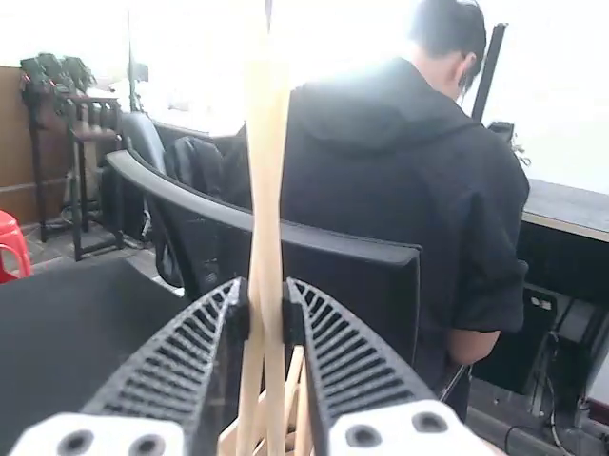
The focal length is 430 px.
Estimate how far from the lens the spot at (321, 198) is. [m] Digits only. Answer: 0.570
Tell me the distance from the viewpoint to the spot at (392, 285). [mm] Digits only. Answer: 454
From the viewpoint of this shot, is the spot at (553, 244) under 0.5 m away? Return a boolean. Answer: False
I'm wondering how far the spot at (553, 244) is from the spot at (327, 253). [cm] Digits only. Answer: 103.5
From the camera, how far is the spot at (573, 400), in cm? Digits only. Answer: 138.0
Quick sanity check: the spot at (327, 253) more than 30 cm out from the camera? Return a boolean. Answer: True
